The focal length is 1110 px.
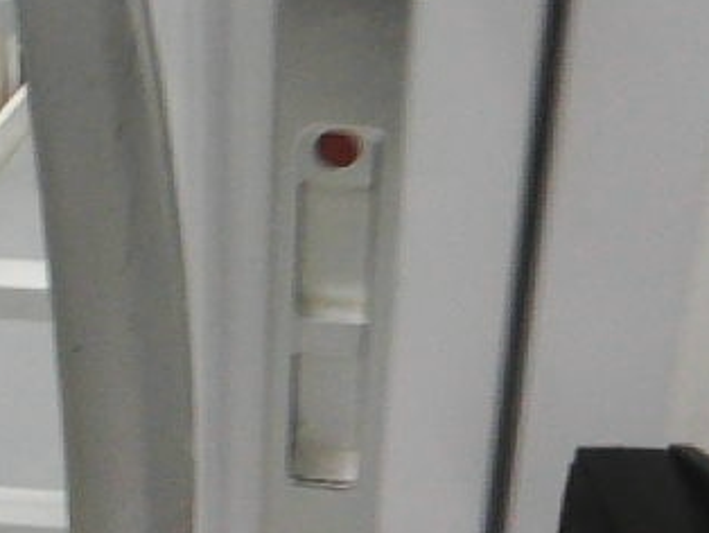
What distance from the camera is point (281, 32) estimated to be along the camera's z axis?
0.213 metres

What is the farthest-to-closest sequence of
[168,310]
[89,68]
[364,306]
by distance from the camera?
[364,306] → [168,310] → [89,68]

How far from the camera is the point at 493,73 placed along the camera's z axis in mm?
214

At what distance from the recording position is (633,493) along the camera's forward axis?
0.102 meters

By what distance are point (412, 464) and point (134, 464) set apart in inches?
2.64

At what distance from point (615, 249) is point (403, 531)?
0.272ft

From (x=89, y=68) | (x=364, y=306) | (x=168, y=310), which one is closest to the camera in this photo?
(x=89, y=68)

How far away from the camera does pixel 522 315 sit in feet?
0.772

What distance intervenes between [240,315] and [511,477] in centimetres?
7.1

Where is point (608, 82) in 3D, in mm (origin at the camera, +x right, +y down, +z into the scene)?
(47, -35, 213)

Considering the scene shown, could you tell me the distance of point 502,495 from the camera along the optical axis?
256 mm

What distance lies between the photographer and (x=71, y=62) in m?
0.182

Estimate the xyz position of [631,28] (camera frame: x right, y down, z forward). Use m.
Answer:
(0.050, -0.044, 0.208)

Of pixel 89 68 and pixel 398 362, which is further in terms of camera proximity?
pixel 398 362

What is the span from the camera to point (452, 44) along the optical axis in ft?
0.696

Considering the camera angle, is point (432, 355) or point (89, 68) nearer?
point (89, 68)

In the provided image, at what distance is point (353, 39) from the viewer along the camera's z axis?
21.3 centimetres

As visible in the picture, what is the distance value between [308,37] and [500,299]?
0.067 meters

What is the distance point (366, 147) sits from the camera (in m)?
0.221

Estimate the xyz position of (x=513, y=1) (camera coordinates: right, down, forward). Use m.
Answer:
(0.029, -0.049, 0.208)

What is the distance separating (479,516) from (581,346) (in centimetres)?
4.9

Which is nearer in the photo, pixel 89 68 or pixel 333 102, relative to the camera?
pixel 89 68

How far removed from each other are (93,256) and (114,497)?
51 millimetres
